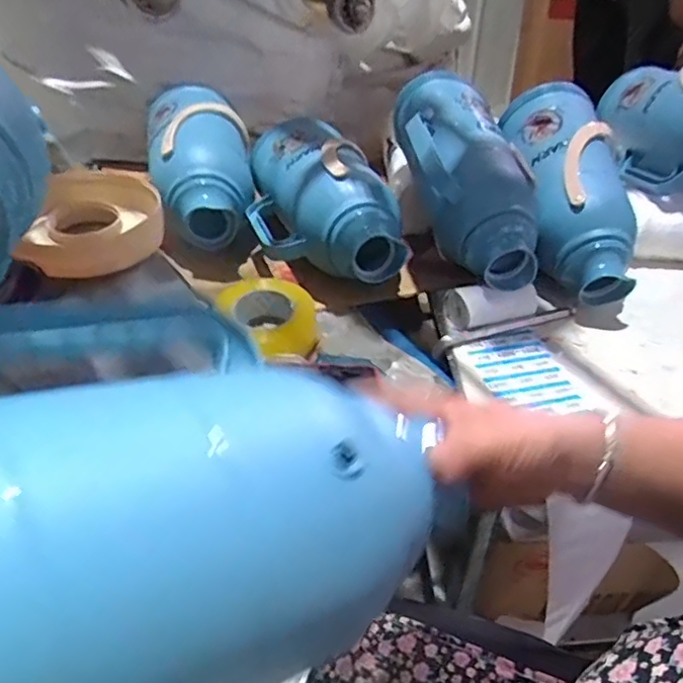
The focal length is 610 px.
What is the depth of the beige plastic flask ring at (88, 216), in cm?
66.2
